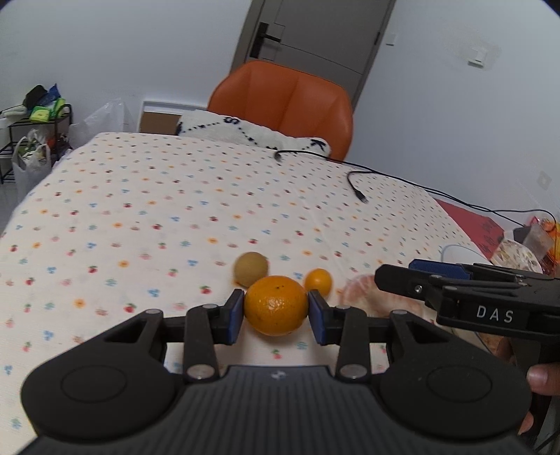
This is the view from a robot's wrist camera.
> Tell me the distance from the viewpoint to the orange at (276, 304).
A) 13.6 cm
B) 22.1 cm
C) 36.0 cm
A)
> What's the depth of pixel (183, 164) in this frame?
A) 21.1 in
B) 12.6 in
B)
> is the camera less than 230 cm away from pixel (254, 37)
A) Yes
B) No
A)
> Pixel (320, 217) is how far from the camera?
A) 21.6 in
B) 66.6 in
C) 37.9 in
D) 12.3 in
D)
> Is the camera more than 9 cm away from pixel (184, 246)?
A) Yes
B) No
A)
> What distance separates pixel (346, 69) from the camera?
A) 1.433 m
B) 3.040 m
A)
